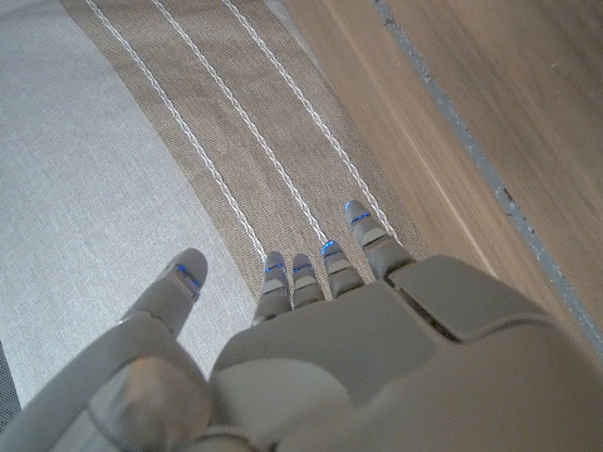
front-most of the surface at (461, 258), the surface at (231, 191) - the surface at (461, 258)
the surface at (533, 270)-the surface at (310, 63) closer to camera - the surface at (533, 270)
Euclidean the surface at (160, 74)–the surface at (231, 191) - 28 centimetres
